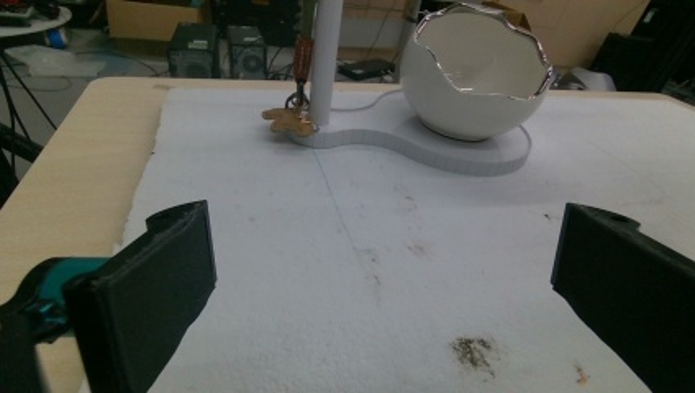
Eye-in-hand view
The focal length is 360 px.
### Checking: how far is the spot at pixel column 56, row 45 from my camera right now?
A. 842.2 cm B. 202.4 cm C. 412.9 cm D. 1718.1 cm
B. 202.4 cm

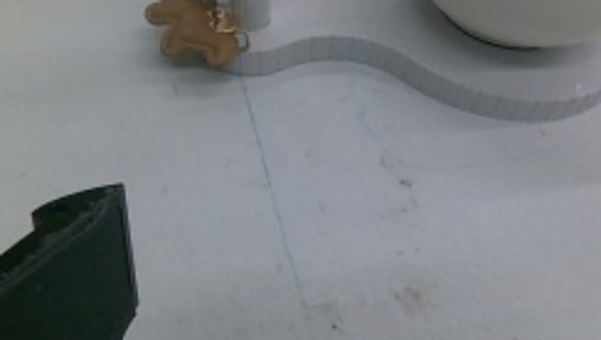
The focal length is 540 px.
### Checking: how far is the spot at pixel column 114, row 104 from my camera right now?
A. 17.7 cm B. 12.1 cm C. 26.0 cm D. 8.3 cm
C. 26.0 cm

